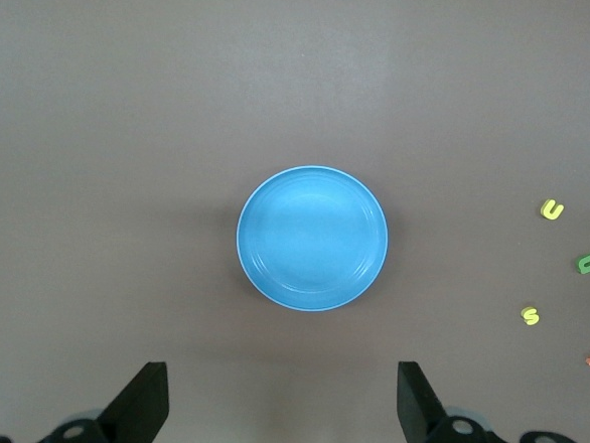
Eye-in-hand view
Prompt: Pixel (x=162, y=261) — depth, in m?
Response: Roughly 0.545m

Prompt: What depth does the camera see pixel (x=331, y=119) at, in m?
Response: Roughly 0.497m

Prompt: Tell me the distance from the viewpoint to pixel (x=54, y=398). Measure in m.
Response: Roughly 0.598m

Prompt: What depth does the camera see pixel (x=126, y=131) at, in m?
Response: Roughly 0.507m

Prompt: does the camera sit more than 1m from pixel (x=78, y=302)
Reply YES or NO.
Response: NO

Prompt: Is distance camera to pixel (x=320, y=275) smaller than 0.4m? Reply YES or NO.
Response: NO

